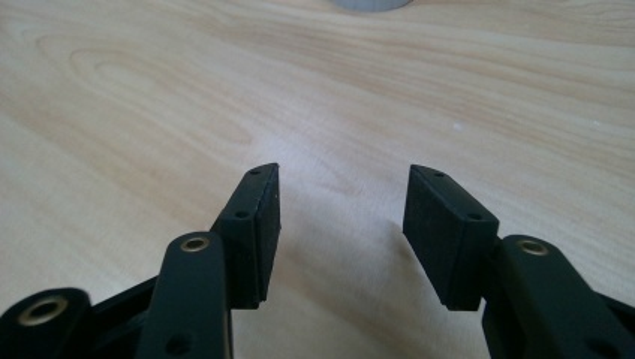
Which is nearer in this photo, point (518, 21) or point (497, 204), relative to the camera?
point (497, 204)

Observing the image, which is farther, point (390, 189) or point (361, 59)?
point (361, 59)

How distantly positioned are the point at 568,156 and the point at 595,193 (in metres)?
0.017

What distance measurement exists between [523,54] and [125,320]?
0.184 meters

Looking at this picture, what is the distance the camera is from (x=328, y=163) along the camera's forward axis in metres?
0.130

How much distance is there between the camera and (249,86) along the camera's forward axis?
15.5 centimetres

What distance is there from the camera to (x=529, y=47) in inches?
6.10

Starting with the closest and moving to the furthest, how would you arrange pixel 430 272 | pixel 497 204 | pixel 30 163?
pixel 430 272, pixel 497 204, pixel 30 163

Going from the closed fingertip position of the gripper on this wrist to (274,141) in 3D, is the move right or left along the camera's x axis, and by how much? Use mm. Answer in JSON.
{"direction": "left", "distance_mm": 27}

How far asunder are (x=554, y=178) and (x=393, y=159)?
5.9 centimetres

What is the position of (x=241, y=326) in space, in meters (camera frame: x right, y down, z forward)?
(-0.024, 0.047, 0.102)

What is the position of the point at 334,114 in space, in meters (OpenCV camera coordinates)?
(0.008, -0.028, 0.142)

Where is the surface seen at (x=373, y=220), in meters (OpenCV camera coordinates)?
(0.020, 0.015, 0.117)

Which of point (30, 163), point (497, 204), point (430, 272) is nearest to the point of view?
point (430, 272)

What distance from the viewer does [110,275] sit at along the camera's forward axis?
0.114 meters

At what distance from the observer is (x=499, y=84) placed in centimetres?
14.4

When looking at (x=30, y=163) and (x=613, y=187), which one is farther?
(x=30, y=163)

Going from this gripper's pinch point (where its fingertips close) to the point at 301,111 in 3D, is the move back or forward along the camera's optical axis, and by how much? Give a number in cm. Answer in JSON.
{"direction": "forward", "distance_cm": 3.2}

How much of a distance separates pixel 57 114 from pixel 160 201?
0.262 feet

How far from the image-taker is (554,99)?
0.453 ft

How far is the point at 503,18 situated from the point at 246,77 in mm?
135

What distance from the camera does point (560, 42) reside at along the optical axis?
0.155 meters

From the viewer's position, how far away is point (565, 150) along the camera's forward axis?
0.126m

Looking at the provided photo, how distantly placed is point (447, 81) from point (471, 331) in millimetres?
104

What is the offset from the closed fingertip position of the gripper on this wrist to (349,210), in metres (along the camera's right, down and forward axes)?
(0.003, 0.005, 0.007)

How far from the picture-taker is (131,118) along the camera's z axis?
15.0 centimetres

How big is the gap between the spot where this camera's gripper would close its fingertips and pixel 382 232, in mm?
19
